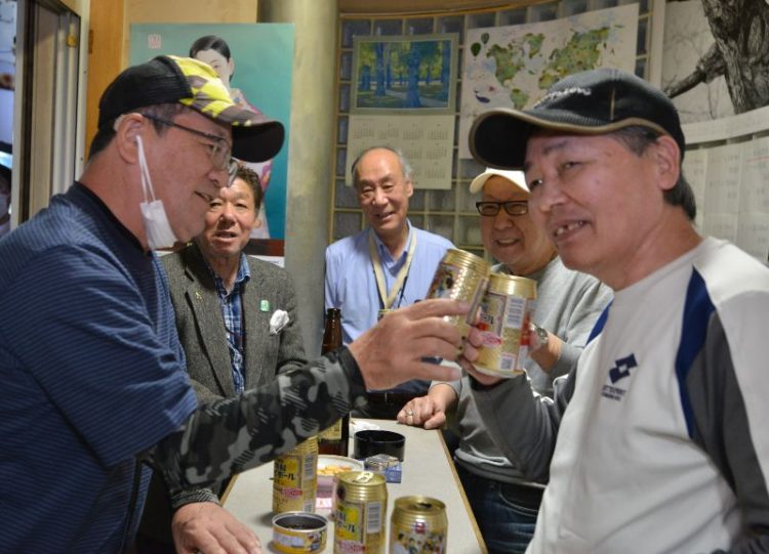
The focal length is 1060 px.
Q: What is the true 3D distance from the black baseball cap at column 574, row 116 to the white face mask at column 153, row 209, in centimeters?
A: Just about 60.7 cm.
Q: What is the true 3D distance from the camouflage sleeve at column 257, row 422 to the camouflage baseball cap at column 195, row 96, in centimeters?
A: Just about 48.1 cm.
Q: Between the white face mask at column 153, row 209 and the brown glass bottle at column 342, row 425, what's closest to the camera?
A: That's the white face mask.
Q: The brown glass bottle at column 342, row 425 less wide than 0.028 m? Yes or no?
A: no
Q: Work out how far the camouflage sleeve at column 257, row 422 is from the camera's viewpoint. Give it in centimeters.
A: 138.6 cm from the camera.
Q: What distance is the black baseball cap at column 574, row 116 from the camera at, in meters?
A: The black baseball cap at column 574, row 116 sits about 1.362 m away.
